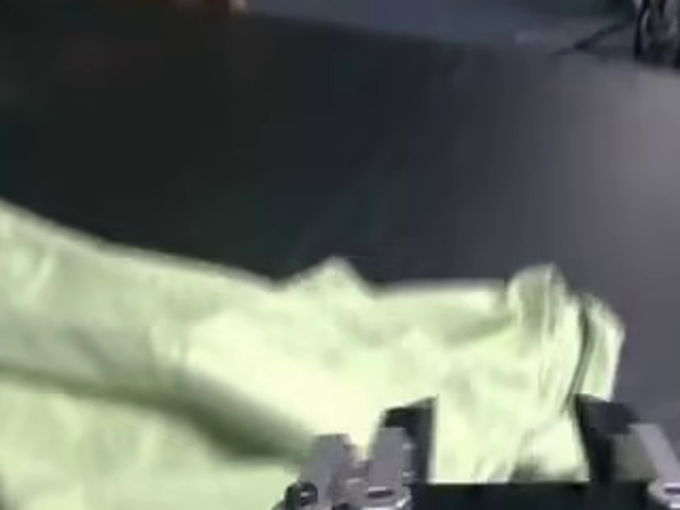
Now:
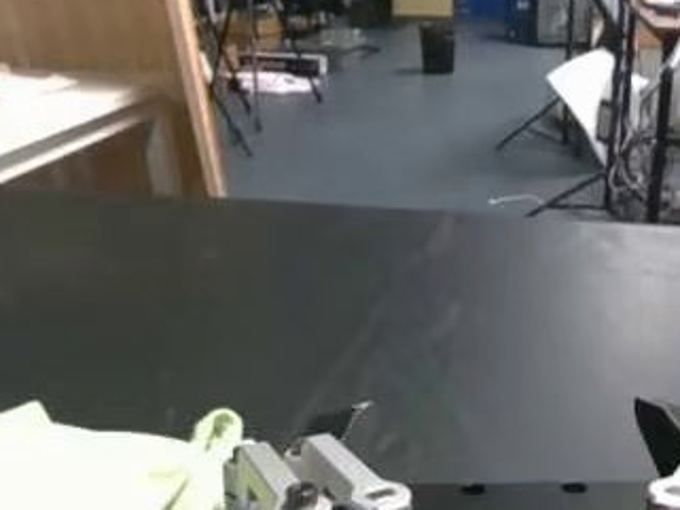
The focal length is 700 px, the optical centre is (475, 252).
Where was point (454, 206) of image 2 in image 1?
[479, 39]
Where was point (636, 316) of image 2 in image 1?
[645, 168]
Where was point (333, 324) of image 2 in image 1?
[353, 151]
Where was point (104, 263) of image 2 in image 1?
[131, 72]
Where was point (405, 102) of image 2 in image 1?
out of view
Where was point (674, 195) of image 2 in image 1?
out of view
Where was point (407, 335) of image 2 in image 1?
[423, 167]
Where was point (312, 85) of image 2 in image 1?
out of view
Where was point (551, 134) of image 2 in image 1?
out of view
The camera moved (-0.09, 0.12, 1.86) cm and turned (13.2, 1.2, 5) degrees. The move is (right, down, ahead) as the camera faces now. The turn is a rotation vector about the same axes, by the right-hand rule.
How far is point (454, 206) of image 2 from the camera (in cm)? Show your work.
Match in image 1: (479, 39)
Lens distortion: small
Corrected for the turn = (479, 39) rotated by (-13.2, -1.2, -5) degrees = (453, 207)
Disparity in x = 453 - 454 = -1 px, too small to triangulate
Depth: about 286.0 cm
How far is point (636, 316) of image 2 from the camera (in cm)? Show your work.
Match in image 1: (645, 168)
Lens distortion: small
Corrected for the turn = (645, 168) rotated by (-13.2, -1.2, -5) degrees = (628, 316)
Disparity in x = 628 - 636 = -8 px, too small to triangulate
Depth: about 48.1 cm
